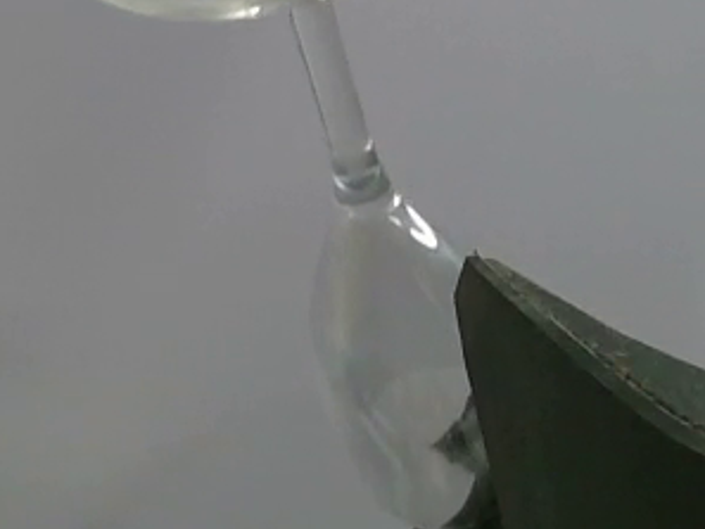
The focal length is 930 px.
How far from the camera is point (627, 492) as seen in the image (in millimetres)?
97

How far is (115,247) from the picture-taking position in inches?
24.65

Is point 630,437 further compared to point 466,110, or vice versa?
point 466,110

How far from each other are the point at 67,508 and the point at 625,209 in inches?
17.53

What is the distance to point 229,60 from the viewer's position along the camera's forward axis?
59.5 cm

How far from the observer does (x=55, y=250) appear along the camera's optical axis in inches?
24.54

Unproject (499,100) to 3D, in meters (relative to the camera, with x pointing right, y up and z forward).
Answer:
(0.095, 0.108, 0.616)

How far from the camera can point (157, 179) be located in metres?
0.614

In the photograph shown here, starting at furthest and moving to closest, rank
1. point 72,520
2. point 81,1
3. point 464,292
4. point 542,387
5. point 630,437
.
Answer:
point 72,520
point 81,1
point 464,292
point 542,387
point 630,437

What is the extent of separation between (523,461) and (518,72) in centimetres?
51.4

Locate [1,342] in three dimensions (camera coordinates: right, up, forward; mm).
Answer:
(-248, -56, 639)

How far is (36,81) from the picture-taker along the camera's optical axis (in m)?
0.589

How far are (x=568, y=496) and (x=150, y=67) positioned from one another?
52.8cm

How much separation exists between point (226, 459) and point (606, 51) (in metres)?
0.381

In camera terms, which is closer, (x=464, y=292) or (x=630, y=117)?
(x=464, y=292)

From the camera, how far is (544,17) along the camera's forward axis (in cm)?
60.3

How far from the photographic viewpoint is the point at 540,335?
11.8 centimetres

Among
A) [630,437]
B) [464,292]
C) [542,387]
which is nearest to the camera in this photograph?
[630,437]

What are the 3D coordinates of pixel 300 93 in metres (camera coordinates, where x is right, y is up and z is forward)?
(-0.035, 0.112, 0.604)

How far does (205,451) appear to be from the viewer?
67.5 cm

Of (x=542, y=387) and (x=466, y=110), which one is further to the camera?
(x=466, y=110)

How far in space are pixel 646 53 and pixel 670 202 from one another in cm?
10.2

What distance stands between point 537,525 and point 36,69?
21.33 inches
